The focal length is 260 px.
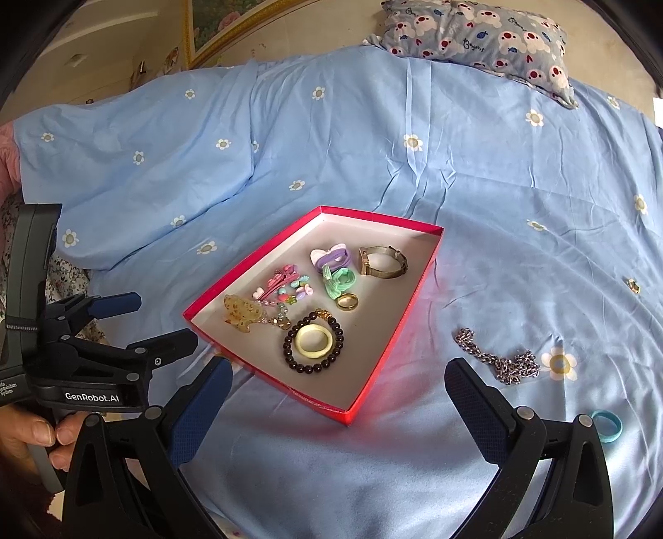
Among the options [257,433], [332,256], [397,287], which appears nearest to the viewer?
[257,433]

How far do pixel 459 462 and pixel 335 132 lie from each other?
2.339 feet

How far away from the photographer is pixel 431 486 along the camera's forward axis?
0.11 meters

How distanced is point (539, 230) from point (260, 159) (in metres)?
0.81

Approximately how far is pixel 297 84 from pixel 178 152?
43.3cm

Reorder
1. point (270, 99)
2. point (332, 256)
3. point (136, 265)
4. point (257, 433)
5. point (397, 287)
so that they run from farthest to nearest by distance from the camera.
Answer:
point (270, 99) → point (136, 265) → point (332, 256) → point (397, 287) → point (257, 433)

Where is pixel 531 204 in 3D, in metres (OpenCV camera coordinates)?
(0.396, -0.162, 0.389)

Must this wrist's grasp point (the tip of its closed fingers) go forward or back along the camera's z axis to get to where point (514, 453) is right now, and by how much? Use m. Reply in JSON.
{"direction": "back", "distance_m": 0.084}

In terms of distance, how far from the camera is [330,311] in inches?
10.55

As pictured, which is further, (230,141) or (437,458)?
(230,141)

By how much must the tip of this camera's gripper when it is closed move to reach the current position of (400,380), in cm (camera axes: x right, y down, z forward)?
(5.0, 4.1, 6.1)

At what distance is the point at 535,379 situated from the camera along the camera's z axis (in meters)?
0.16

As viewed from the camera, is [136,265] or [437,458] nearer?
[437,458]

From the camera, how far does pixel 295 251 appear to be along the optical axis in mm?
369

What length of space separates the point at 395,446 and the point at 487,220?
0.40 m

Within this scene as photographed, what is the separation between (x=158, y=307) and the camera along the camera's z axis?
344 millimetres

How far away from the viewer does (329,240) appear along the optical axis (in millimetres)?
382

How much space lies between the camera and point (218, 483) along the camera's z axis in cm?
12.8

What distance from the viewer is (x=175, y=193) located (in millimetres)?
595

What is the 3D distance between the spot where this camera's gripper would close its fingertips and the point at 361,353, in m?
0.10

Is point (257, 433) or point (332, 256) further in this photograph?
point (332, 256)

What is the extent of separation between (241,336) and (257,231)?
290 mm

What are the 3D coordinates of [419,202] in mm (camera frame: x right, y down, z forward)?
(168, -166, 481)

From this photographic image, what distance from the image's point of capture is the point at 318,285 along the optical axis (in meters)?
0.30

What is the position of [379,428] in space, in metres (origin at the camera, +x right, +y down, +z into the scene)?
(0.030, 0.102, 0.159)

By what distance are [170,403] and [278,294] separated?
231mm

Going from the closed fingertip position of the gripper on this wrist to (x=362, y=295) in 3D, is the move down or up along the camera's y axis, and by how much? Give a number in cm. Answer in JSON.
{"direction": "up", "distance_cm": 2.4}
